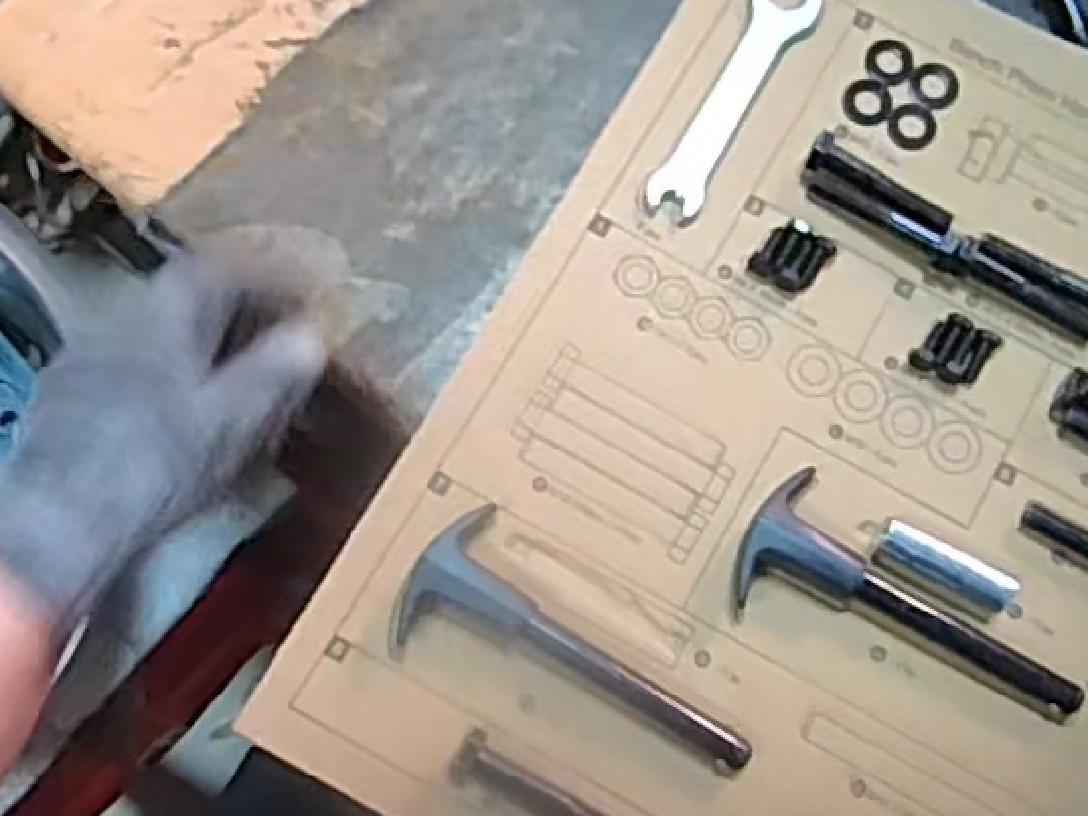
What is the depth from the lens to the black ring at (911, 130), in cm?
44.9
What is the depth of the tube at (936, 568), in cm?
40.4
